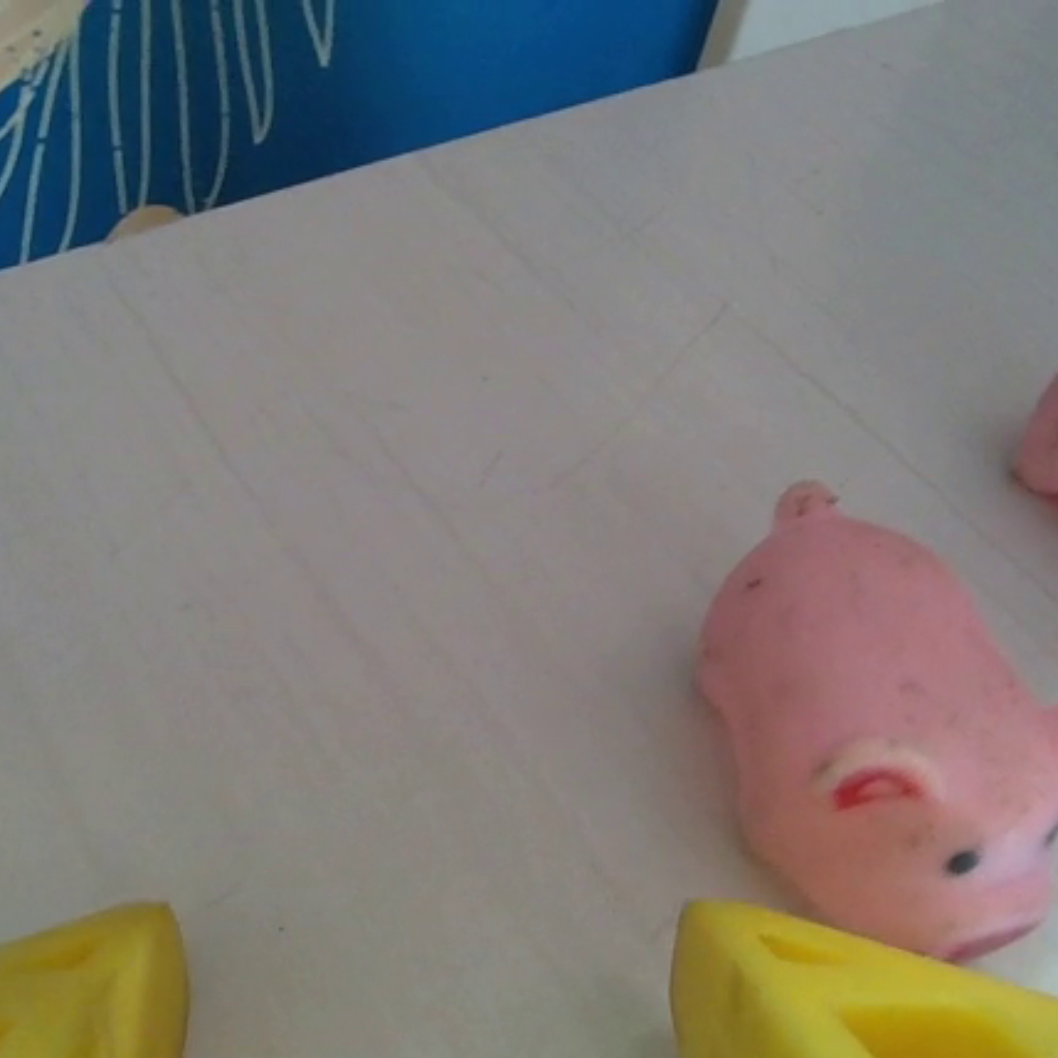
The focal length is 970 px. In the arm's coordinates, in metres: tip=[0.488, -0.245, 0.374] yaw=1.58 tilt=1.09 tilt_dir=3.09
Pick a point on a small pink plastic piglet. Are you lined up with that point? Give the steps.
Small pink plastic piglet: pixel (901, 765)
Where the gripper would land if it went straight down: (422, 969)
Error right in the image ~ 0.043 m
Error up in the image ~ 0.013 m
Image right, in the arm's axes = (cos(yaw), sin(yaw)) = (cos(1.58), sin(1.58)) = (-0.009, 1.000)
Image up, in the arm's axes = (-sin(yaw), cos(yaw)) = (-1.000, -0.009)
Move = error right * image right + error up * image up = 0.043 * (-0.009, 1.000) + 0.013 * (-1.000, -0.009) = (-0.013, 0.043) m
Goal = tip + move = (0.488, -0.245) + (-0.013, 0.043) = (0.475, -0.202) m
Length of the move = sqrt((-0.013)**2 + 0.043**2) = 0.045 m
Lined up (within 0.02 m)? 0.045 >= 0.02, so no
